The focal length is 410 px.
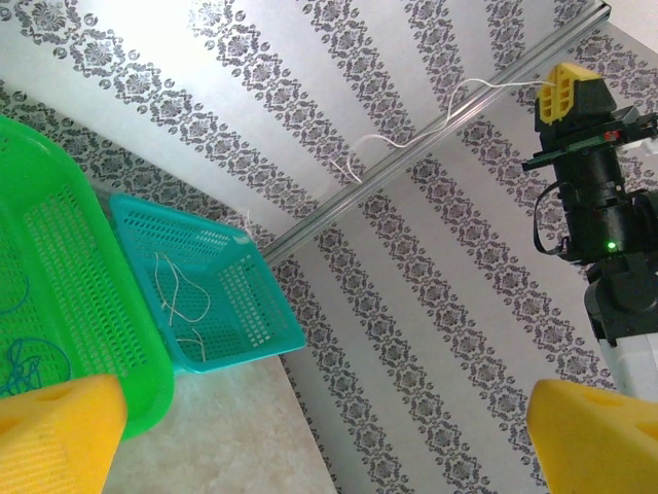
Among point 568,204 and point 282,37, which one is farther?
point 282,37

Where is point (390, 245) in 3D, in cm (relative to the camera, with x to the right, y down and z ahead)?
(15.0, -1.1, 89.6)

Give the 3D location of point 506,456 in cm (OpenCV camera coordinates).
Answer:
(32.1, 35.9, 69.8)

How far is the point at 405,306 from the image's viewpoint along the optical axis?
2.779 feet

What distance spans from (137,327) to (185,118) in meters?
0.339

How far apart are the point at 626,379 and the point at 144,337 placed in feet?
1.573

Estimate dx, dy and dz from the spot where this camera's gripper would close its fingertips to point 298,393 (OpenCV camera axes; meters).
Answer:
(-0.053, 0.284, 0.806)

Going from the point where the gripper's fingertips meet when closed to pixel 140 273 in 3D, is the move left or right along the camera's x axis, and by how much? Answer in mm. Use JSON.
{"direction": "left", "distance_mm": 213}

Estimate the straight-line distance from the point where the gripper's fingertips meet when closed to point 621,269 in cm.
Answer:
40.4

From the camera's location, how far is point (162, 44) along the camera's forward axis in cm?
51.7

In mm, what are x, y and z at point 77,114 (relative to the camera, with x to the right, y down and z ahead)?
(-329, -182, 538)

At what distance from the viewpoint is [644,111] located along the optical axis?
0.735 m

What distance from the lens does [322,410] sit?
865 mm

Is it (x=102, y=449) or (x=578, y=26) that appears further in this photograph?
(x=578, y=26)

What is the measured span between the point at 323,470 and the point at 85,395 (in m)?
0.756

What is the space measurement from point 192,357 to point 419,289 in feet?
1.538

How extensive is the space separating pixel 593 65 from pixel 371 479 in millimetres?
927

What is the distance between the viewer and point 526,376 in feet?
2.346

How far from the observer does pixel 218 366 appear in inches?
19.15

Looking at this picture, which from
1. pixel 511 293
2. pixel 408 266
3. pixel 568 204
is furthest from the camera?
pixel 408 266

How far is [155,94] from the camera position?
56.6 cm

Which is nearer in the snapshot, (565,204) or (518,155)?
(565,204)

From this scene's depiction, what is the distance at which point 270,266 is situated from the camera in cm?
100.8

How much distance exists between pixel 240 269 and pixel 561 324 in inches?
23.73

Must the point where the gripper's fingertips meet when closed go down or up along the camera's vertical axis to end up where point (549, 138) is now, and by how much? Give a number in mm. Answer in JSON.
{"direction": "up", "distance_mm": 151}

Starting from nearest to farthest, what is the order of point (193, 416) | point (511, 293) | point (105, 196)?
point (193, 416), point (105, 196), point (511, 293)

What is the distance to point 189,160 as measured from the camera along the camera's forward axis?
0.686m
